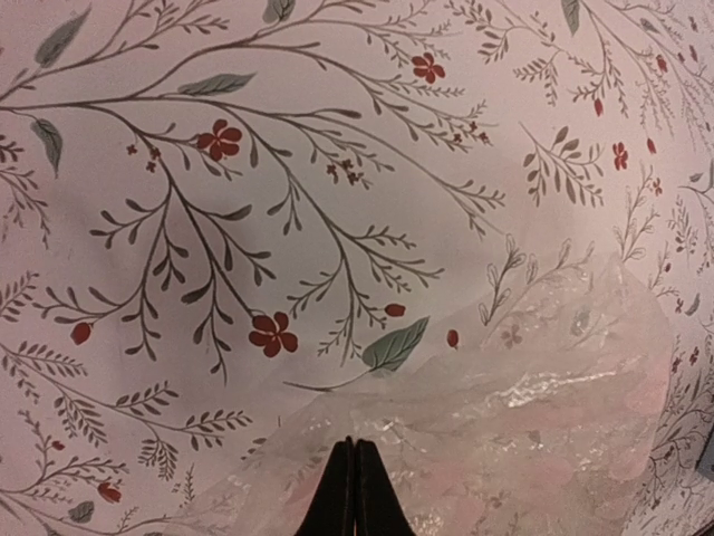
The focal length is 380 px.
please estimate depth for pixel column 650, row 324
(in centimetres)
about 19.7 centimeters
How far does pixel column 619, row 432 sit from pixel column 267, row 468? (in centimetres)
about 23.2 centimeters
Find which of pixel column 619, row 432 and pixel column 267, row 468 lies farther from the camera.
pixel column 619, row 432
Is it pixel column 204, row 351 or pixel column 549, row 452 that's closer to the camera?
pixel column 204, row 351
